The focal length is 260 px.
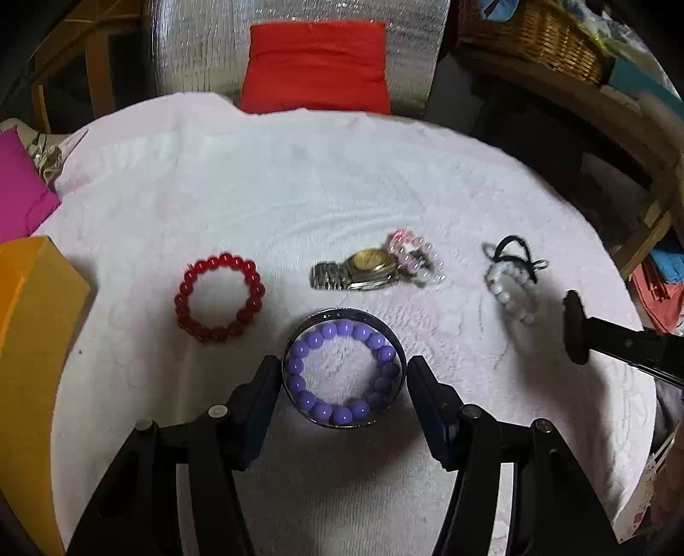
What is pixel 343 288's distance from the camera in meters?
0.160

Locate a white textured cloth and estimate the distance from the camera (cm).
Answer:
[257,193], 21.9 cm

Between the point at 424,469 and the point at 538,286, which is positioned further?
the point at 538,286

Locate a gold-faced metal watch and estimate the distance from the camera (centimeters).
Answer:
[359, 270], 15.8 centimeters

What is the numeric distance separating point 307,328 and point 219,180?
19.7cm

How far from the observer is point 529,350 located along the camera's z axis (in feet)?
0.490

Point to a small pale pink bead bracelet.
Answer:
(417, 257)

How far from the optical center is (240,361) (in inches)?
5.06

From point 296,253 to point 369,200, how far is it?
9.2cm

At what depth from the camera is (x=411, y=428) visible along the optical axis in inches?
4.57

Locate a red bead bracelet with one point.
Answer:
(220, 297)

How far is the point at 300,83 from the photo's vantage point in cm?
50.5

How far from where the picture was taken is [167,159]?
0.281 meters

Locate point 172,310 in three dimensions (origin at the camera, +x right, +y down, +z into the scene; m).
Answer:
(-0.107, 0.011, 0.142)

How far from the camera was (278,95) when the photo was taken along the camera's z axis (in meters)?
0.506

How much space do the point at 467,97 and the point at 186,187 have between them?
998 millimetres

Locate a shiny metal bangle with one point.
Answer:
[293,335]

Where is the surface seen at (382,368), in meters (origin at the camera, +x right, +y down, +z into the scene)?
(0.022, 0.039, 0.134)

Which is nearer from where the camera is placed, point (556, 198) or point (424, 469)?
point (424, 469)

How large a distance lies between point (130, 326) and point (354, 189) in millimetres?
218

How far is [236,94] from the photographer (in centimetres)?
66.1

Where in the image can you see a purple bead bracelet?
(342, 377)

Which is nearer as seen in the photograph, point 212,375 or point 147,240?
point 212,375
